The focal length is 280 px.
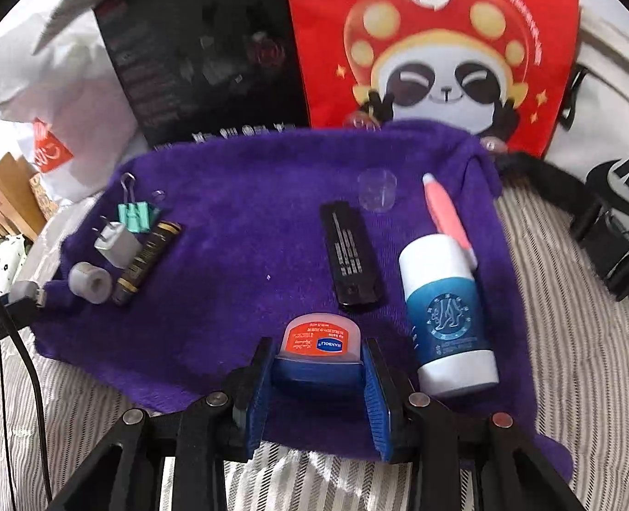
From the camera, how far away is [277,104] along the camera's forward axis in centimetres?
24.0

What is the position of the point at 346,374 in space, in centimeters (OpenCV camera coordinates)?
(1.2, 4.5, 9.9)

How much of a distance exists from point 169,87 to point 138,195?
0.12m

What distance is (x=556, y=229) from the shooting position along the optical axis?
0.17 metres

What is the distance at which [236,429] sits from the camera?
0.215ft

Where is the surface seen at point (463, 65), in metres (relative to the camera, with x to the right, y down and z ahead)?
(0.110, -0.145, 0.155)

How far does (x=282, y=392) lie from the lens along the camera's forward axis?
0.351 ft

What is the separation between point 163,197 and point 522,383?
0.991 ft

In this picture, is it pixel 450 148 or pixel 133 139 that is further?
pixel 133 139

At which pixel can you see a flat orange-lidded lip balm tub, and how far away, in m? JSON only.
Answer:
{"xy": [319, 340], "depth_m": 0.109}

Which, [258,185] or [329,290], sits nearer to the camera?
[329,290]

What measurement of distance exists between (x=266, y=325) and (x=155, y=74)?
27.4 cm

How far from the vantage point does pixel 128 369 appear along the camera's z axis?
144 millimetres

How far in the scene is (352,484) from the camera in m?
0.10

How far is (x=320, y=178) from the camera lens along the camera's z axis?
218 mm

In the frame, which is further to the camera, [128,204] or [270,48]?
[128,204]

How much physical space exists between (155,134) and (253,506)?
364 mm

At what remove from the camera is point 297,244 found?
7.21 inches
